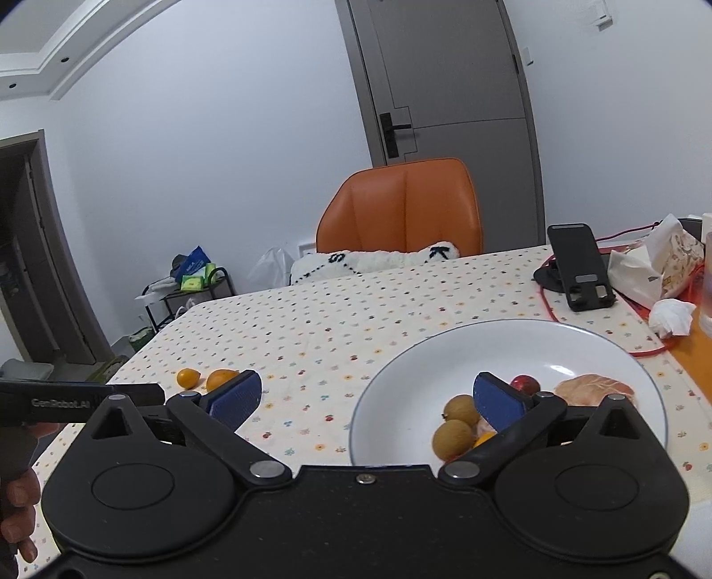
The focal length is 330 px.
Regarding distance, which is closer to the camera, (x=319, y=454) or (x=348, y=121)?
(x=319, y=454)

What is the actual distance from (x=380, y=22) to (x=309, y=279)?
1.449m

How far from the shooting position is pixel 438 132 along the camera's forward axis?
1525 millimetres

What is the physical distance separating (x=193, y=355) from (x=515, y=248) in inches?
68.43

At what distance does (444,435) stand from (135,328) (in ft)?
9.354

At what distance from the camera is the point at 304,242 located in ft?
6.070

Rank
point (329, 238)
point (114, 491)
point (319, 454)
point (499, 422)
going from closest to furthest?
point (114, 491)
point (499, 422)
point (319, 454)
point (329, 238)

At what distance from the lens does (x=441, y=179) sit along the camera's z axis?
0.763 metres

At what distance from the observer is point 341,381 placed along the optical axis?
1.017 feet

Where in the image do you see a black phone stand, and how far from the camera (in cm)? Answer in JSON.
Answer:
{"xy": [579, 267], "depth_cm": 33.5}

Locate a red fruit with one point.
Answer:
(525, 383)

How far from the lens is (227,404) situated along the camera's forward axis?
0.097 metres

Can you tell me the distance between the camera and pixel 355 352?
1.148 feet

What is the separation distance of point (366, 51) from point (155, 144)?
4.595ft

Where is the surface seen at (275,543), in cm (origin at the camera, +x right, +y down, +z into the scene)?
(-1.3, 3.7, 3.8)

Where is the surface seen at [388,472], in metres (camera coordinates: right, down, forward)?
(0.004, 0.034, 0.057)

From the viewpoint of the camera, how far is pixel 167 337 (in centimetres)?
49.4

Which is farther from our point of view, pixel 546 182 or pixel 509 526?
pixel 546 182

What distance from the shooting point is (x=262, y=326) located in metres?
0.461
